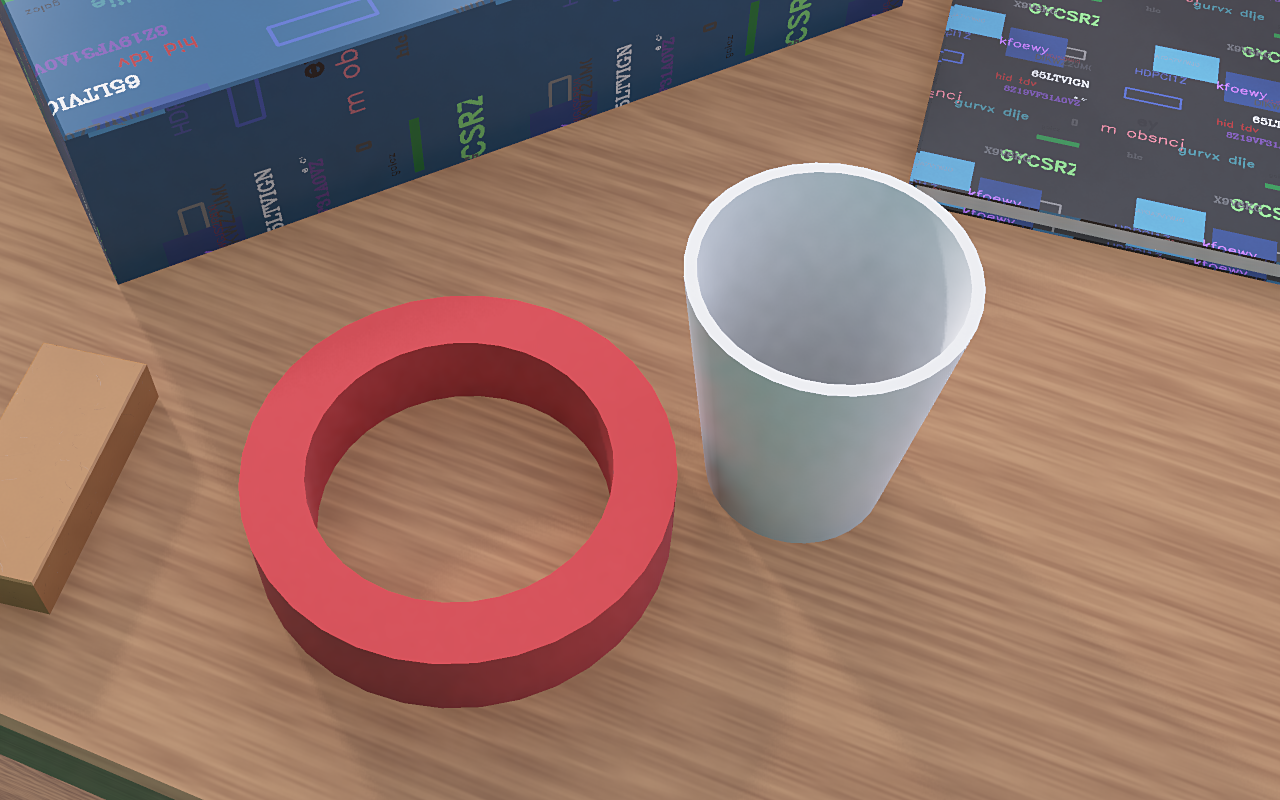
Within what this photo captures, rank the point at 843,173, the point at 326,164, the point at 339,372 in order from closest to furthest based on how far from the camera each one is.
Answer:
the point at 843,173, the point at 339,372, the point at 326,164

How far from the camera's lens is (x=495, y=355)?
0.417 m

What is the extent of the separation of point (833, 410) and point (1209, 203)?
18.9 centimetres

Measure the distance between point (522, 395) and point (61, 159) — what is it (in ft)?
0.548

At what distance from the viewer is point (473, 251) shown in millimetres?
463

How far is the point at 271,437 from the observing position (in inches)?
15.53

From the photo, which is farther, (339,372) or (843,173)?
(339,372)

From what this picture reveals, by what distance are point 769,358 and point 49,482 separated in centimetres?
18.5

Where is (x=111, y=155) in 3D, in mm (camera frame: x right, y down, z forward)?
(-138, -64, 414)

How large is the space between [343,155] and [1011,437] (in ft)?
0.669

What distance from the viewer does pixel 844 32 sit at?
1.712ft

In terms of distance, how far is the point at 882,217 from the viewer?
0.381 m

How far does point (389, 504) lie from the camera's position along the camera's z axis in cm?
41.2

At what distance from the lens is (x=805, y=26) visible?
512mm

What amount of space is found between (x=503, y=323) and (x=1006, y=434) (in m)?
0.139

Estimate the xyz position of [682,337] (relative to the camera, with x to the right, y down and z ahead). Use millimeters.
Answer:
(12, -18, 447)

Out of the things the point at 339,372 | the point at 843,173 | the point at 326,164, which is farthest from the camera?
the point at 326,164

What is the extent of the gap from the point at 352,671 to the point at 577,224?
15.7 cm

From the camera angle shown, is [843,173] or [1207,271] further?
[1207,271]

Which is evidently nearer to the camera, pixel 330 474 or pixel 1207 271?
pixel 330 474

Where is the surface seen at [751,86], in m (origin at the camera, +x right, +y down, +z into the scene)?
(0.036, -0.100, 0.506)

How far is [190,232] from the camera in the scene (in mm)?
448

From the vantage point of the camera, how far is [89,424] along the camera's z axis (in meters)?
0.405
